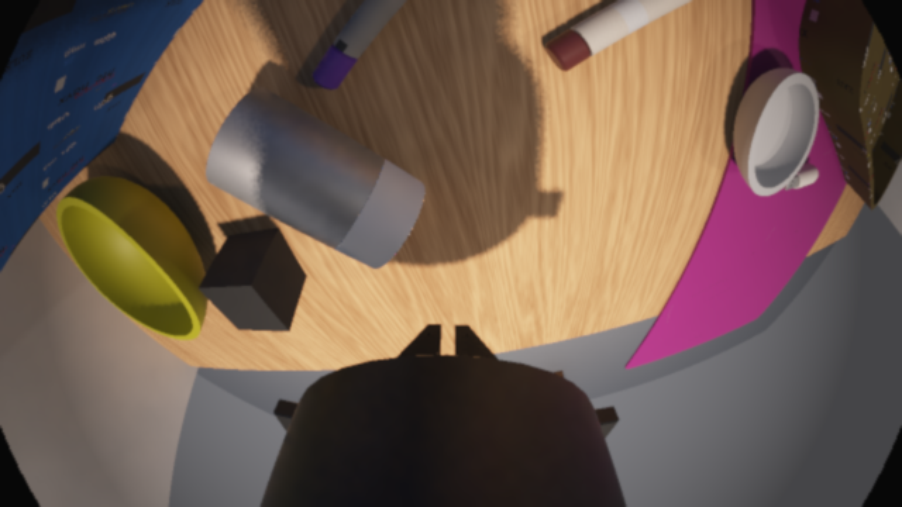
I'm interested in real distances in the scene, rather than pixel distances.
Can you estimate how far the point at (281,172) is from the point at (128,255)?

approx. 0.166 m

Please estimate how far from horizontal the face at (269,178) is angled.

approx. 18 deg

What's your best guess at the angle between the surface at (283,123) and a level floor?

approx. 70 deg

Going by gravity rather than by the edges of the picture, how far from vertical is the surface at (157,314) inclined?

approx. 9 deg

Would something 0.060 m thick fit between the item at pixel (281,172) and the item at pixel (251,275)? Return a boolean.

false

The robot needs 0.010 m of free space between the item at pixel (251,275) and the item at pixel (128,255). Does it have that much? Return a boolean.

false

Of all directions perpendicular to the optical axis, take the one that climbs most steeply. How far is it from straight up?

approx. 44 deg

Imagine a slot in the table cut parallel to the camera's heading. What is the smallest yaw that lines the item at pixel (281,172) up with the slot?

approx. 48 deg

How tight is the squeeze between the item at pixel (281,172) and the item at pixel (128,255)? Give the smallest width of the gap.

approx. 0.044 m

